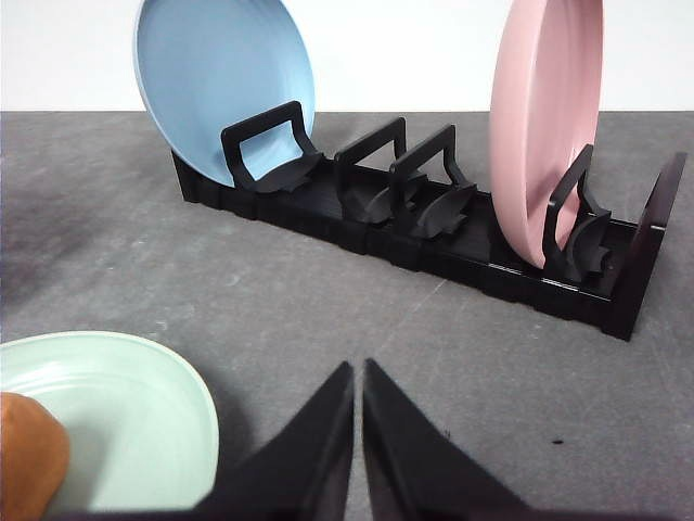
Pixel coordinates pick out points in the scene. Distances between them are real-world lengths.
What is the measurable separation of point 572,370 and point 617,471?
63 millimetres

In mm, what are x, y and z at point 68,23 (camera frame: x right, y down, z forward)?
(-414, -340, 707)

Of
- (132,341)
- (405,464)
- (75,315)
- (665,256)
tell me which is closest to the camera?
(405,464)

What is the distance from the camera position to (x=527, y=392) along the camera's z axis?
0.269m

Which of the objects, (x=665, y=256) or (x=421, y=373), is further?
(x=665, y=256)

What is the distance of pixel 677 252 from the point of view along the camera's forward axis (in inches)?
14.88

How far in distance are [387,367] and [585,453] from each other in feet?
0.357

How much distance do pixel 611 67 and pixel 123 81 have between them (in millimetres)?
687

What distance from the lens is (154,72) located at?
398 mm

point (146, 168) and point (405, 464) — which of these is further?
point (146, 168)

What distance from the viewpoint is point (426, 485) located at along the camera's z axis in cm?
7.2

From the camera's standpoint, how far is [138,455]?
239 mm

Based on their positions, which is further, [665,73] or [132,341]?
[665,73]

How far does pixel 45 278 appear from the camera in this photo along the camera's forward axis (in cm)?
37.9

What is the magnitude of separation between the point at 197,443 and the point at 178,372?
0.042 meters

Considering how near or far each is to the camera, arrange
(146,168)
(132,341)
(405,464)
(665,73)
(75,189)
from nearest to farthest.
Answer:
1. (405,464)
2. (132,341)
3. (75,189)
4. (146,168)
5. (665,73)

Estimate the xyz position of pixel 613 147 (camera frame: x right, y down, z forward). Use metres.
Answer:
(0.289, -0.126, 0.556)

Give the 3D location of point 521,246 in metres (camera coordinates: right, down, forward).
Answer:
(0.098, -0.007, 0.294)

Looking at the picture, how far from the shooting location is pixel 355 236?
386mm

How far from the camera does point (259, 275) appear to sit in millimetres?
372

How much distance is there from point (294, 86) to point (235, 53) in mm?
68

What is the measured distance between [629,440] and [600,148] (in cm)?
40.7

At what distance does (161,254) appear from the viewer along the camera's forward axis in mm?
402
